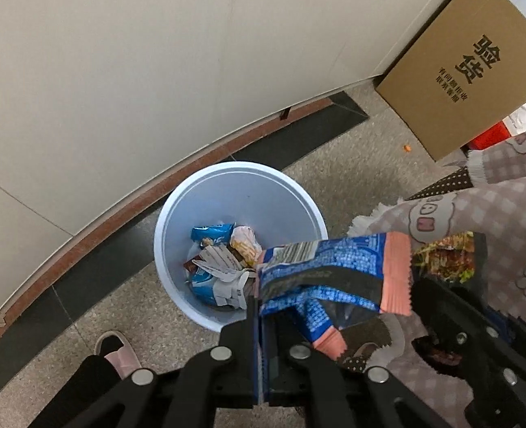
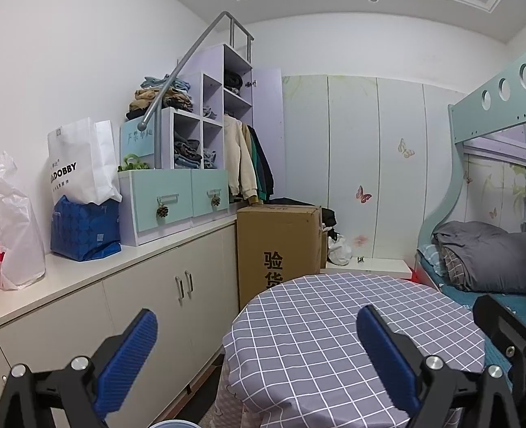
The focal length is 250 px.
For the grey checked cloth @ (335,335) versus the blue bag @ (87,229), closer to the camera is the grey checked cloth.
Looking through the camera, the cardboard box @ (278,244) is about 53.0 inches away.
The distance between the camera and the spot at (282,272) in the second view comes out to 53.6 inches.
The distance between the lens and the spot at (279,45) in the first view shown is 15.7 inches.
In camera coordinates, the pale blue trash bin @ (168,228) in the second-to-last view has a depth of 13.4 inches.
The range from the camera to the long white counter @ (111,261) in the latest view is 27.6 inches.
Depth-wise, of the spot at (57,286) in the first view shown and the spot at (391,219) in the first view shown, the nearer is the spot at (391,219) in the first view shown.
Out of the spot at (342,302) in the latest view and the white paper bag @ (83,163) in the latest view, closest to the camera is the spot at (342,302) in the latest view.
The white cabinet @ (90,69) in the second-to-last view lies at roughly 7.8 inches from the camera.
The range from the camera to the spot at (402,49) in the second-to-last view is 29.4 inches.
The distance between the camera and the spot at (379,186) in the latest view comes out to 70.0 inches.
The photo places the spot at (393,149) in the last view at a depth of 67.1 inches.
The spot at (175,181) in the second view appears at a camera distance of 42.2 inches.
